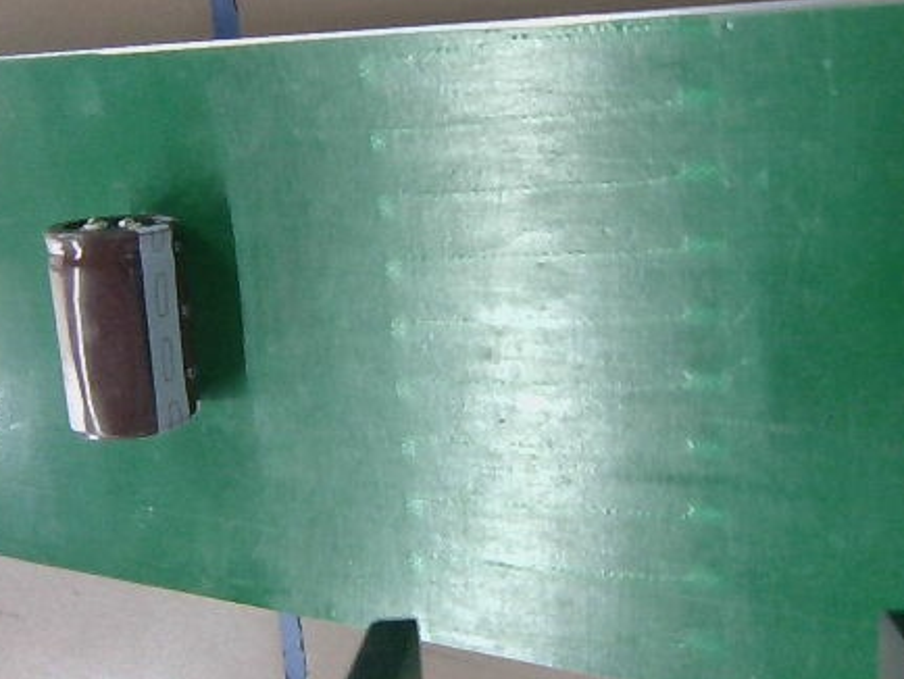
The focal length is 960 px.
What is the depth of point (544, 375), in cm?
22.0
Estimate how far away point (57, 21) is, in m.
0.34
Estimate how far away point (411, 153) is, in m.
0.22
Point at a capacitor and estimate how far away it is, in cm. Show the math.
Pixel: (117, 275)
Opposite edges: (109, 217), (137, 436)
Apparent size = √((137 - 109)² + (436 - 217)²) = 221 px
Actual size ≈ 5.6 cm
Depth = focal length × actual size / apparent size = 960 × 5.6 / 221 = 24.3 cm
